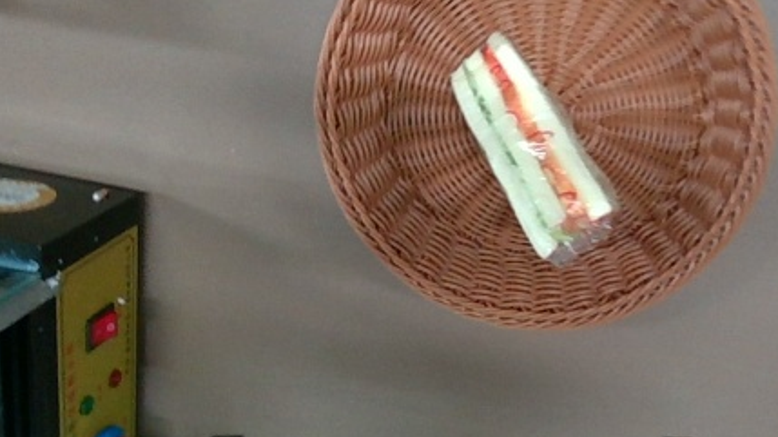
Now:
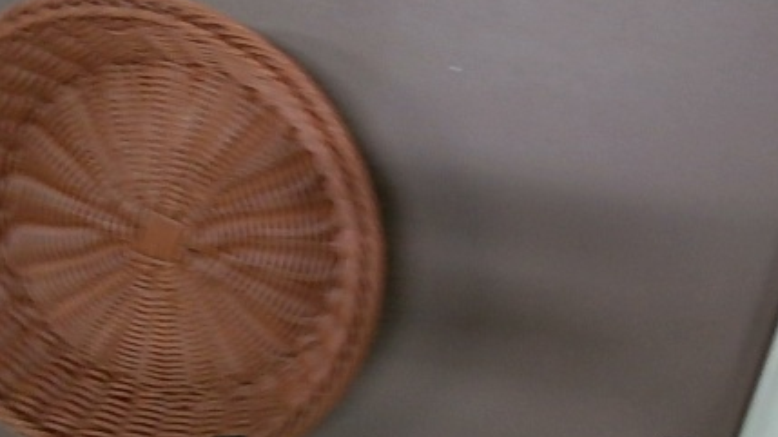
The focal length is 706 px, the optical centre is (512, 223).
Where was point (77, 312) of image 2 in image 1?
[451, 184]
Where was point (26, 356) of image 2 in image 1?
[411, 224]
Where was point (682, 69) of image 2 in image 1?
out of view
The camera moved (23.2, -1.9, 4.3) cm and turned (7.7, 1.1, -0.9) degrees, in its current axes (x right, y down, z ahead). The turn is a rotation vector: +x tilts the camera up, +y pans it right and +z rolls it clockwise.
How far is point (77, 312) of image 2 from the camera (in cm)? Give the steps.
Match in image 1: (451, 184)
Lens distortion: small
Without the rotation = (451, 184) rotated by (-7.7, -1.1, 0.9) degrees = (437, 278)
Shift in x = 437 − 77 = 360 px
Pixels from centre = 437 − 512 = -75 px
Depth = (focal length × move right − pixels from centre × move ahead) / shift = (706 × 23.2 − (-75) × 4.3) / 360 = (16379.2 − (-322.5)) / 360 = 16701.7 / 360 = 46.4 cm
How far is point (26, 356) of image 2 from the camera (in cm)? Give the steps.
Match in image 1: (411, 224)
Lens distortion: small
Without the rotation = (411, 224) rotated by (-7.7, -1.1, 0.9) degrees = (395, 318)
Shift in x = 395 − 26 = 369 px
Pixels from centre = 395 − 512 = -117 px
Depth = (focal length × move right − pixels from centre × move ahead) / shift = (706 × 23.2 − (-117) × 4.3) / 369 = (16379.2 − (-503.1)) / 369 = 16882.3 / 369 = 45.8 cm
